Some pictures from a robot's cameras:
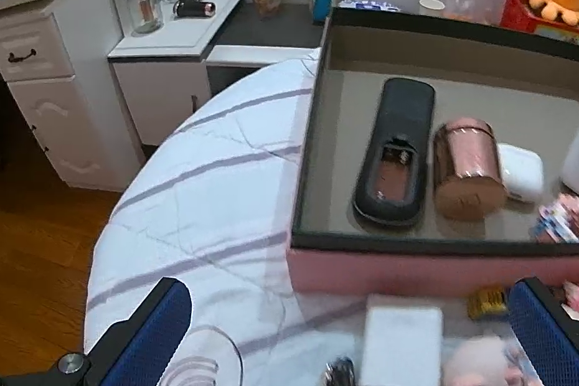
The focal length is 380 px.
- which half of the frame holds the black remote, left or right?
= right
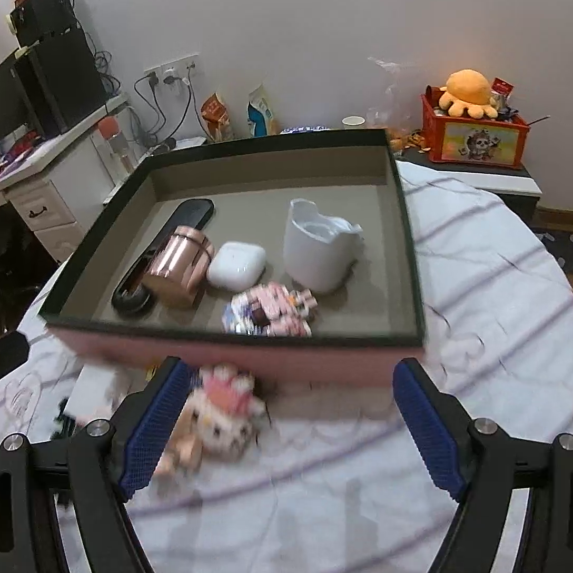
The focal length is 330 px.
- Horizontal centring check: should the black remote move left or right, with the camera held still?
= right
